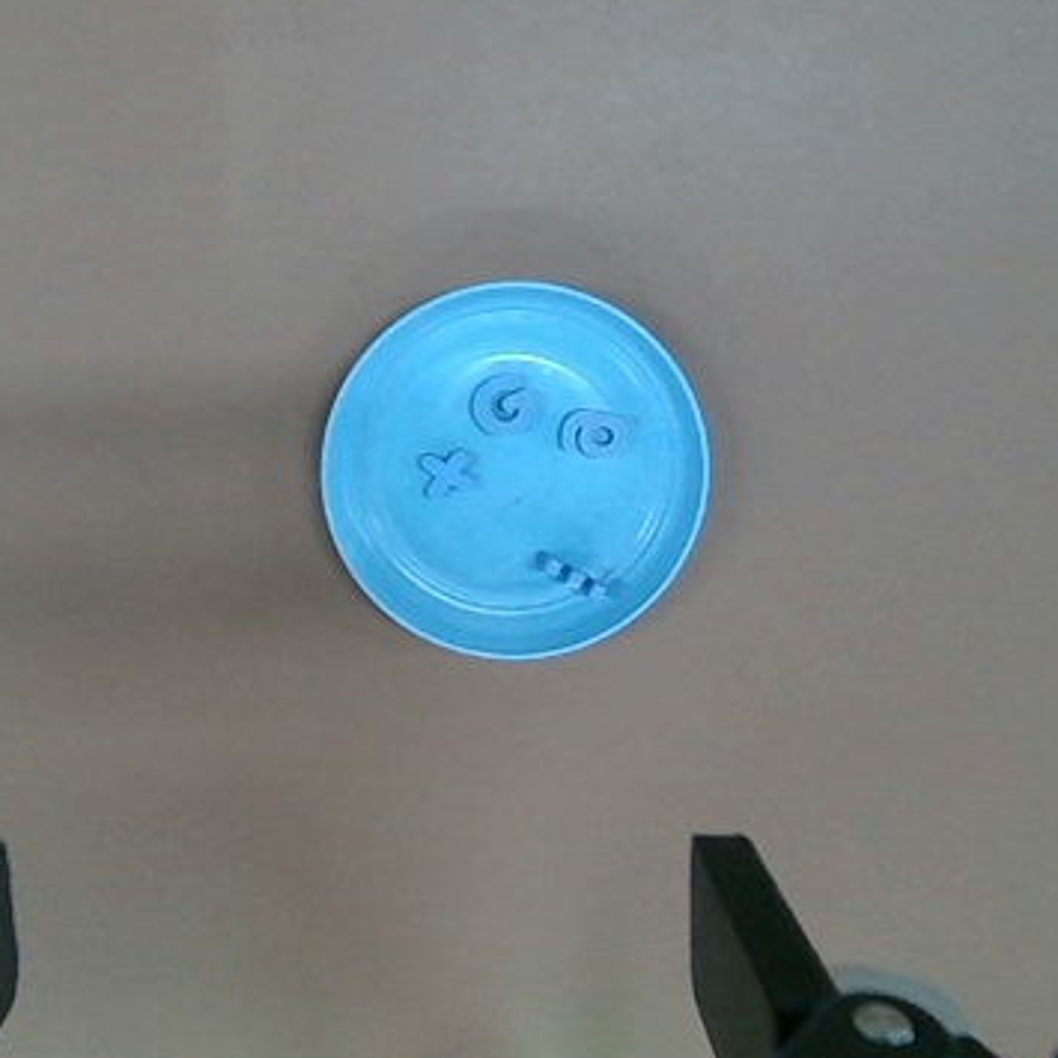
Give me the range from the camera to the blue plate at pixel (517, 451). Approx. 606 mm
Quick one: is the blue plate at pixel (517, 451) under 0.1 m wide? No
